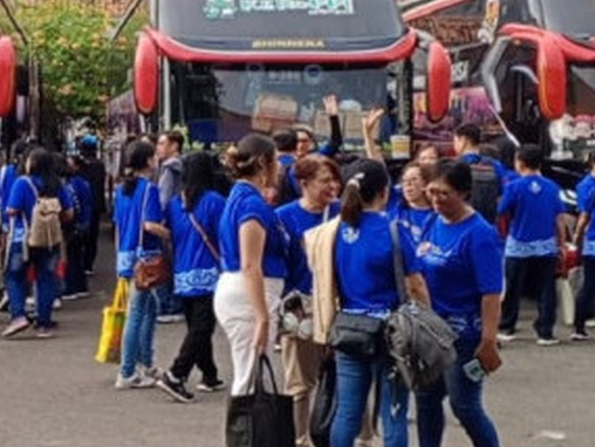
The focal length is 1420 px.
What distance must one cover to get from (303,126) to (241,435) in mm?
7532

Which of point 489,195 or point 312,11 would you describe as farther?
point 312,11

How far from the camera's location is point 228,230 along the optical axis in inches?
278

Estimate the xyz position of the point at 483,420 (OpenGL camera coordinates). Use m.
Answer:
(0.87, -0.93, -6.88)

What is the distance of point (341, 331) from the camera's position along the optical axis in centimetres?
659

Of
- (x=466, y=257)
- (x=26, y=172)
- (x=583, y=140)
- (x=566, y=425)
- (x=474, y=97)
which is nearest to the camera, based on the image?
(x=466, y=257)

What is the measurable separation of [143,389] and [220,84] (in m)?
4.91

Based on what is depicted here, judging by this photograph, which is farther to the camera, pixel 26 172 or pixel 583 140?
pixel 583 140

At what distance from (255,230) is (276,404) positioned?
33.0 inches

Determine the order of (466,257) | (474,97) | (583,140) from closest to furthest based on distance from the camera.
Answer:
1. (466,257)
2. (583,140)
3. (474,97)

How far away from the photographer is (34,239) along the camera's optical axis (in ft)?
38.0

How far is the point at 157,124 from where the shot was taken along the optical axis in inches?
549

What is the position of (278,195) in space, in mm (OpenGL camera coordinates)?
(-153, 226, -11448)

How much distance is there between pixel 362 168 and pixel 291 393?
135cm

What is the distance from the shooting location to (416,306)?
6.55 metres

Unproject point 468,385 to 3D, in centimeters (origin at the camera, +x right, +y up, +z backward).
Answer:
(79, -75, -679)

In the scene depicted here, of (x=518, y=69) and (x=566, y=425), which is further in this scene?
(x=518, y=69)

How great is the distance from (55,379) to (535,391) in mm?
3335

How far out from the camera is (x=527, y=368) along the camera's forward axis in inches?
430

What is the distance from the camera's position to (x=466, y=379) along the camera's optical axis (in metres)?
6.78

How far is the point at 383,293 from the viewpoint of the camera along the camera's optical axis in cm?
659

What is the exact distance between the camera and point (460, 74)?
58.1 feet

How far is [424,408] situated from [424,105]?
8036 mm
